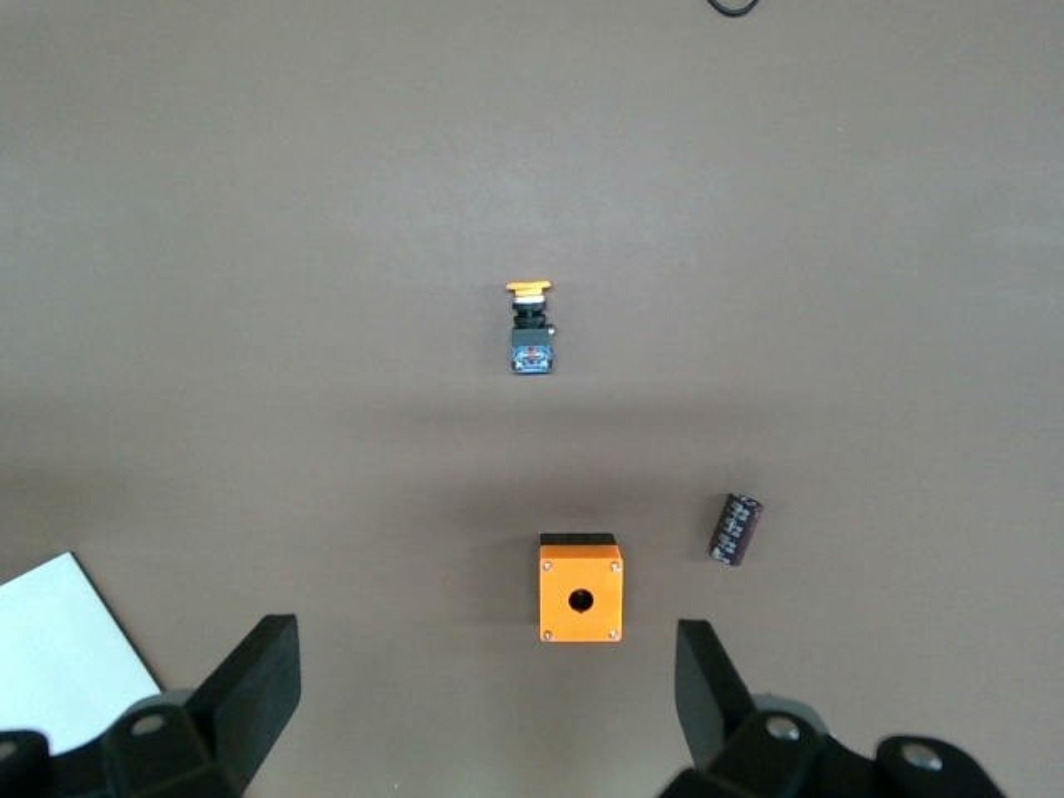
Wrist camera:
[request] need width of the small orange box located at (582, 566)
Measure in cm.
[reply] 7.1 centimetres.
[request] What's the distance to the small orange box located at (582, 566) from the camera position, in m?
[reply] 0.555 metres.
